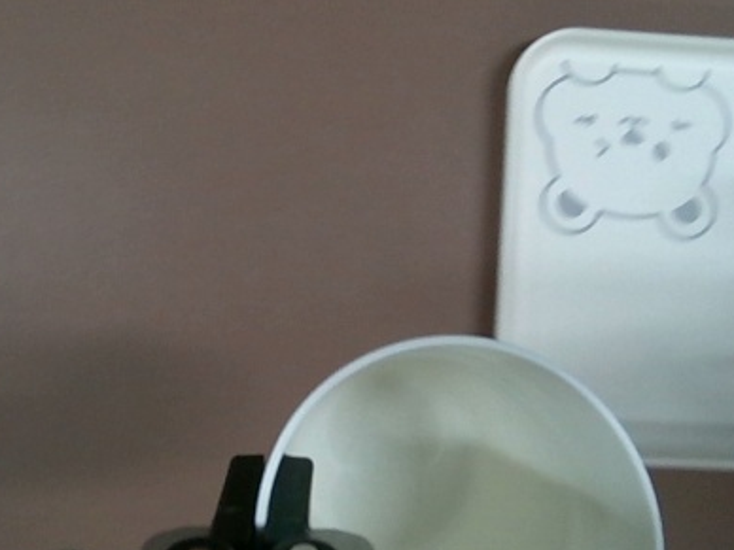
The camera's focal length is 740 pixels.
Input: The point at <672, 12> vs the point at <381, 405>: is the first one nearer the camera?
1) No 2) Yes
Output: 1) No
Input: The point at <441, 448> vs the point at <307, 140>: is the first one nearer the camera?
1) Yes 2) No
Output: 1) Yes
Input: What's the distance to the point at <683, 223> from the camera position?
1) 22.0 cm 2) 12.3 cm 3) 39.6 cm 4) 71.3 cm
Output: 3) 39.6 cm
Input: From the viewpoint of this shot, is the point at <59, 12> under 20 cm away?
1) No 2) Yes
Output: 1) No
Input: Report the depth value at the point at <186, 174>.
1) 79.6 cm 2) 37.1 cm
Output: 2) 37.1 cm
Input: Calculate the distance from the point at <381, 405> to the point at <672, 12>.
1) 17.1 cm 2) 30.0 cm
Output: 2) 30.0 cm
